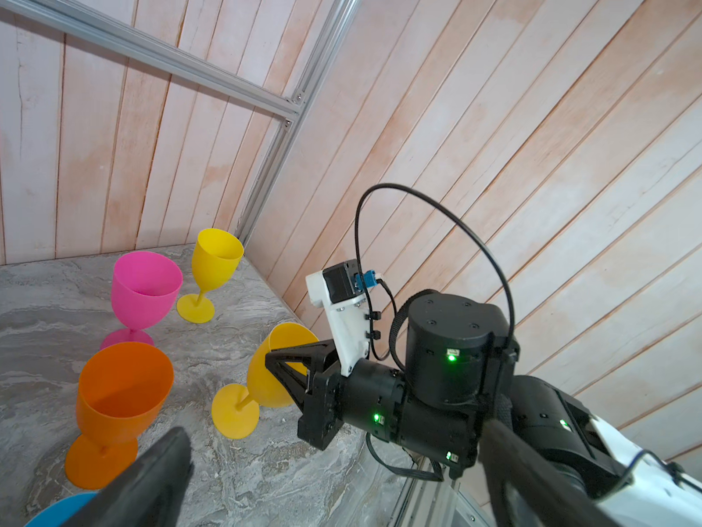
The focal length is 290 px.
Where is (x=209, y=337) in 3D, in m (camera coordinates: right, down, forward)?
(-0.284, 0.139, 0.571)

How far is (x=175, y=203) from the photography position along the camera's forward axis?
654 millimetres

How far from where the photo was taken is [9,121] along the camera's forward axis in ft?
1.25

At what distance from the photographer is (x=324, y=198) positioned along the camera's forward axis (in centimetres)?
74.8

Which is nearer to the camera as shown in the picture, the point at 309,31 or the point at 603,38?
the point at 603,38

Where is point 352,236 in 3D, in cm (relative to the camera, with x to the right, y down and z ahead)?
(0.0, -6.1, 72.8)

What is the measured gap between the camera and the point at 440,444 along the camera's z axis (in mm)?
231

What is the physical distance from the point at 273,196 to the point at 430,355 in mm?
709

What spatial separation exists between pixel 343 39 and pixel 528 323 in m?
0.68

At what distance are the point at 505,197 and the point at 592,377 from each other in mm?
338

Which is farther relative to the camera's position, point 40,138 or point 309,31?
point 309,31

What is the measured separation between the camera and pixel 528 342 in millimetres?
588

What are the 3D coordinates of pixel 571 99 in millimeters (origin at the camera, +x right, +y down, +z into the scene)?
(360, -251, 515)

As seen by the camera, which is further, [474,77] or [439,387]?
[474,77]

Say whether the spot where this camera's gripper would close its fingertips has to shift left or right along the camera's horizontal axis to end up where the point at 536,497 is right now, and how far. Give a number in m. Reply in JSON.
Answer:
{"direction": "right", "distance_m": 0.049}

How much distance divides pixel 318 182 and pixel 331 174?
0.04 metres

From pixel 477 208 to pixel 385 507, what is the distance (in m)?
0.55

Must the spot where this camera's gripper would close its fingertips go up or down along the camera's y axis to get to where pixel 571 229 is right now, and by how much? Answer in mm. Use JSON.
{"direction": "up", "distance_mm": 109}

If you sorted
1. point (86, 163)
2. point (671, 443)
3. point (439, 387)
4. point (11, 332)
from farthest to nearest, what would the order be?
point (671, 443), point (86, 163), point (11, 332), point (439, 387)

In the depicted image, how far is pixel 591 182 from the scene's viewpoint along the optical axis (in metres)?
0.52

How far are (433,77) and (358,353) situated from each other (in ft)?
1.80

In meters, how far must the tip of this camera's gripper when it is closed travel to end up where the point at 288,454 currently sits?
0.49

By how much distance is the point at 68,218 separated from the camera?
19.74 inches

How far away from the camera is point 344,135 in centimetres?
69.7

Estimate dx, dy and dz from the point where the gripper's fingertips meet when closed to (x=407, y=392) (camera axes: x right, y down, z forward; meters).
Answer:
(0.052, 0.048, 0.155)

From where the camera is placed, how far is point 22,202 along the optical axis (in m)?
0.44

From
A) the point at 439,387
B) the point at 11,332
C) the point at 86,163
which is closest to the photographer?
the point at 439,387
